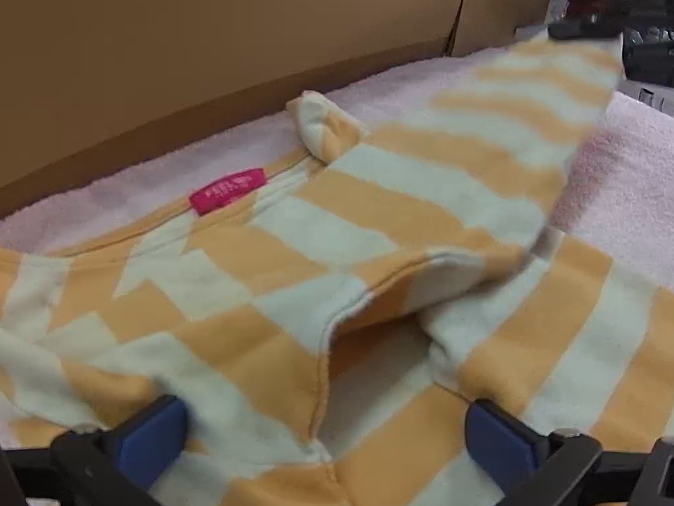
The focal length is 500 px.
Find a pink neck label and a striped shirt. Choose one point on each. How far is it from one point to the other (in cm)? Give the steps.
Pink neck label: pixel (227, 191), depth ≈ 23.5 cm
Striped shirt: pixel (250, 309), depth ≈ 14.3 cm
Gap across the image ≈ 6.0 cm
Depth gap = 23.5 − 14.3 = 9.2 cm
Total distance = √(gap across the image² + depth gap²) = √(6.0² + 9.2²) = 11.0 cm
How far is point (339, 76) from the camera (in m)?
0.369
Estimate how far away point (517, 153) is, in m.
0.220
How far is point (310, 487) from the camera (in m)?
0.126
